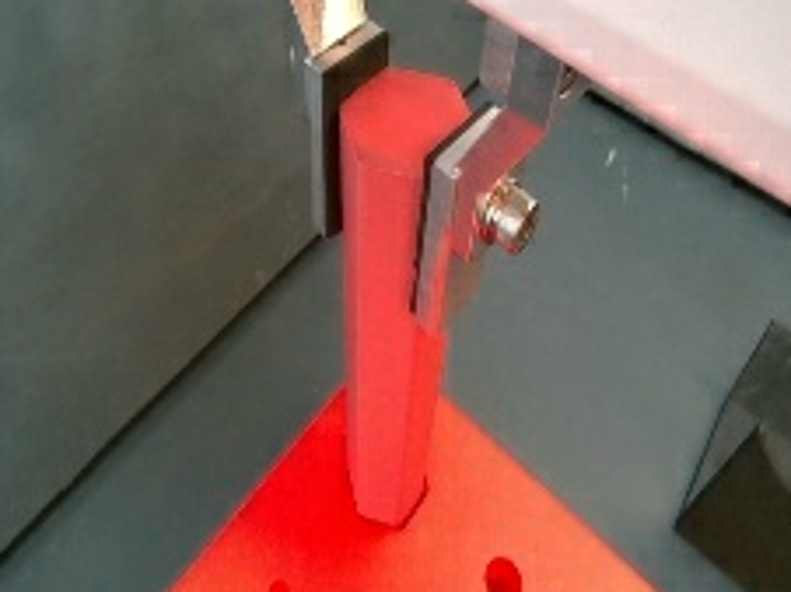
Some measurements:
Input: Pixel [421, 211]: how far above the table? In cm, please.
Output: 18.5 cm
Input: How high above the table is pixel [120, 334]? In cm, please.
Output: 3.4 cm
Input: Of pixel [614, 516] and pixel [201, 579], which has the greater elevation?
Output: pixel [201, 579]
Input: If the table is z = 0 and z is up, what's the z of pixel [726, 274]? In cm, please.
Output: 0.0 cm
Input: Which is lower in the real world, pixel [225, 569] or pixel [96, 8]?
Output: pixel [225, 569]
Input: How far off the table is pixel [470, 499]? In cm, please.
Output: 4.9 cm
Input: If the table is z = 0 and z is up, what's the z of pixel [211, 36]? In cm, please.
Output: 9.4 cm
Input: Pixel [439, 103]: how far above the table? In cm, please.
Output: 19.0 cm
